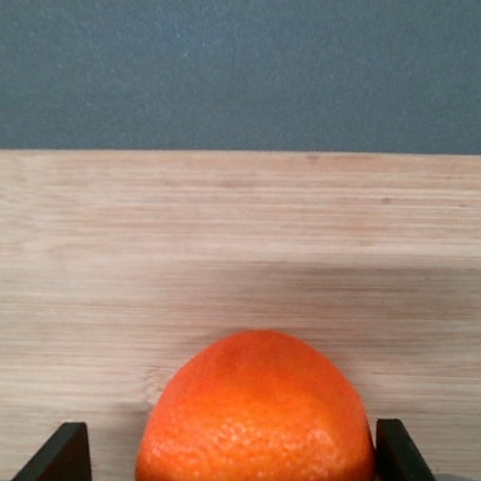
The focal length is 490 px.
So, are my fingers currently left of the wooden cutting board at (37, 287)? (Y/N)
N

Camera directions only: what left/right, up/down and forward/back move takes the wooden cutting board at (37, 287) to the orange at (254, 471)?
7.5 centimetres right, 4.2 centimetres down, 5.0 centimetres back

